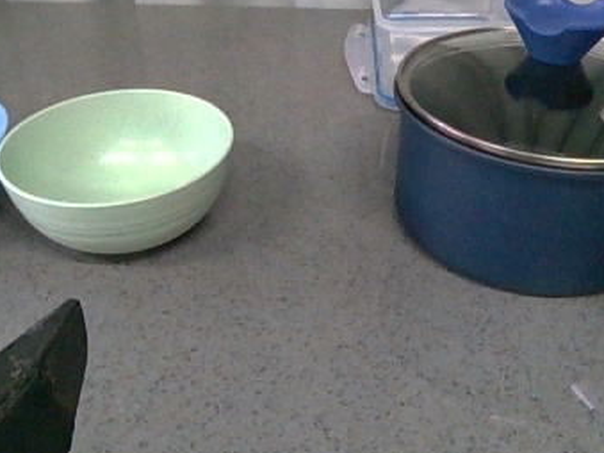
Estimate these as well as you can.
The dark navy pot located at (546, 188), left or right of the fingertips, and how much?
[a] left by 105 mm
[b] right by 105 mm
b
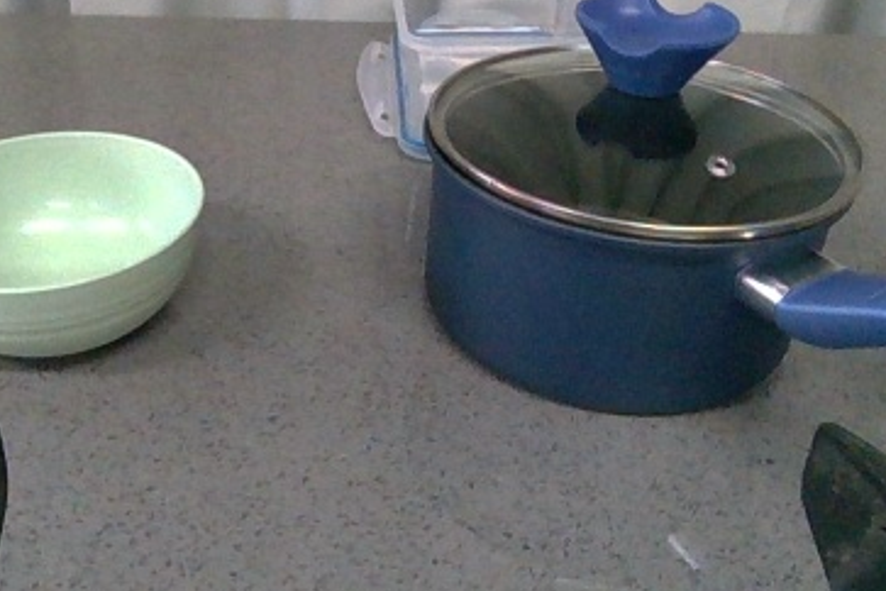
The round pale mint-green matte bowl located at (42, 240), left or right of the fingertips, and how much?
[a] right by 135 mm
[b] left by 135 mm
b
